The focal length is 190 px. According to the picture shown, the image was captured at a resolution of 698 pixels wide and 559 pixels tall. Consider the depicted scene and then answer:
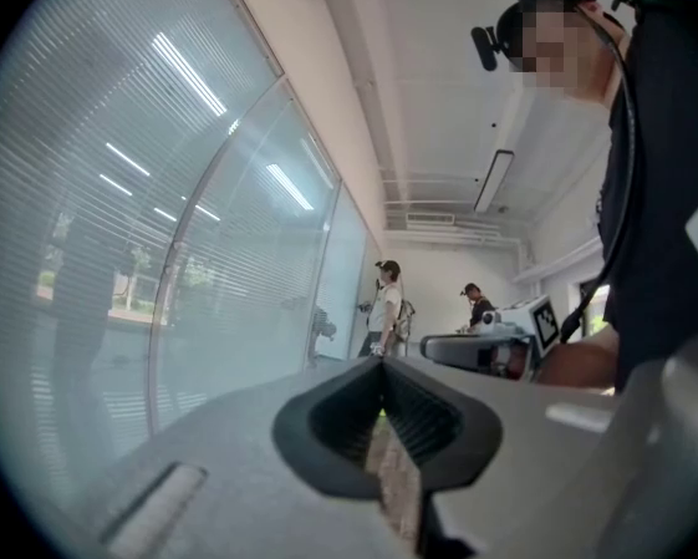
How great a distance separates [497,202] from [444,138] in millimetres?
1710

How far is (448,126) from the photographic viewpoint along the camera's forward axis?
1.869m

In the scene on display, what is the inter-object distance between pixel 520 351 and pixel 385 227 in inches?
155.21

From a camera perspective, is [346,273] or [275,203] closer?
[275,203]

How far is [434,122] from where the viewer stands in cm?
188.3

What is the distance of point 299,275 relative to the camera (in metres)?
1.338

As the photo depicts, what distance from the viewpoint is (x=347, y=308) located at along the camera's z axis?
2210 mm

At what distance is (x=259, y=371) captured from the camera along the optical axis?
3.255 ft

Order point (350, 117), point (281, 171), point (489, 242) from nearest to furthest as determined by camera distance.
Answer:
point (281, 171)
point (350, 117)
point (489, 242)

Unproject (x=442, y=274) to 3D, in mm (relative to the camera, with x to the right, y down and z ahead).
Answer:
(1915, -85, 3573)

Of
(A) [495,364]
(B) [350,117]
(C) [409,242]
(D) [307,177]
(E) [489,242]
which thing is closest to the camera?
(A) [495,364]

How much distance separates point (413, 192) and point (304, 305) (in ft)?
10.060

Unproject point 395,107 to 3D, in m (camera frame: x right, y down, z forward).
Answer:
(0.535, -2.180, 1.784)

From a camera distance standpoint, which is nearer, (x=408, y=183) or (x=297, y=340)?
(x=297, y=340)

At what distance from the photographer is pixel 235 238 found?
836 millimetres

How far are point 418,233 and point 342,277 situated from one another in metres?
2.181

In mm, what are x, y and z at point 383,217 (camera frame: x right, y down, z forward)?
(722, -1311, 3752)

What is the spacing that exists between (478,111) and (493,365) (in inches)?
117.74

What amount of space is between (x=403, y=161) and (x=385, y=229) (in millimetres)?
1513

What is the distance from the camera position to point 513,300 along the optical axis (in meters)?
2.991

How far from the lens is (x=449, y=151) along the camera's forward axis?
2.228 metres

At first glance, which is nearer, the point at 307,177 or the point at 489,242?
the point at 307,177

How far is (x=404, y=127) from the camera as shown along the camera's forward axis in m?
2.085
